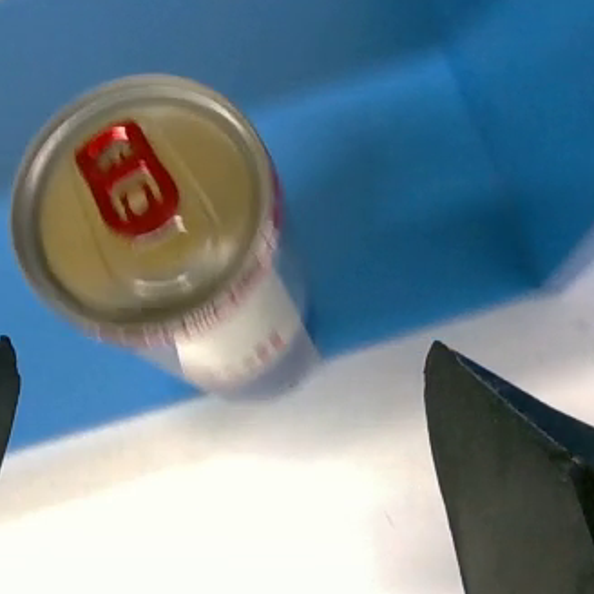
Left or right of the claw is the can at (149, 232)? Left.
